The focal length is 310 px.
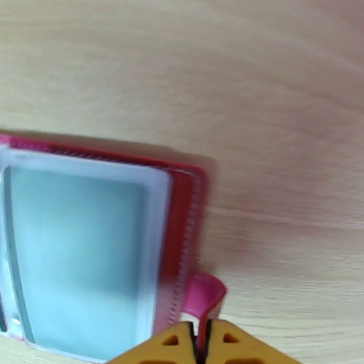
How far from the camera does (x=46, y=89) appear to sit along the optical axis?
0.100 meters

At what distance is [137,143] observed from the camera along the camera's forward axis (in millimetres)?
107

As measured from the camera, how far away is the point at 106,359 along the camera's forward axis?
0.422ft

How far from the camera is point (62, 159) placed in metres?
0.104

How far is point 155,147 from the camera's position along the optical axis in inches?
4.22

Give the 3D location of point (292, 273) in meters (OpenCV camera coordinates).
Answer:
(0.047, 0.039, 0.122)

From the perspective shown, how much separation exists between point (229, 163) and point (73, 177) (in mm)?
56

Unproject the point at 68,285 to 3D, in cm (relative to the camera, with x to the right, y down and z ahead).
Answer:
(-4.8, 4.3, 11.7)

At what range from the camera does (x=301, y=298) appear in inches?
4.96

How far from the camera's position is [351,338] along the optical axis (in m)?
0.136

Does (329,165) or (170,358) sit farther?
(329,165)

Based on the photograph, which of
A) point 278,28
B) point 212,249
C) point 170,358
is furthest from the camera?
point 212,249

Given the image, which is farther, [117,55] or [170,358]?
[117,55]

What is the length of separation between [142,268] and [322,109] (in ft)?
0.301

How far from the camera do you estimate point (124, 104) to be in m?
0.103

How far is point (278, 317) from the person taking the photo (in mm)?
128

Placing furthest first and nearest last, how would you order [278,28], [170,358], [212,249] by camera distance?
1. [212,249]
2. [278,28]
3. [170,358]

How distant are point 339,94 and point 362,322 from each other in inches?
4.80

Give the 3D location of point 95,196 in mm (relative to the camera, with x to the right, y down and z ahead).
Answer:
(-31, 5, 108)

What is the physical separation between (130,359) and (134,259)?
0.050 m

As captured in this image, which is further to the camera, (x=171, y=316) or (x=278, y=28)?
(x=171, y=316)

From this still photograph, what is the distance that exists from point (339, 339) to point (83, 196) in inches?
5.87
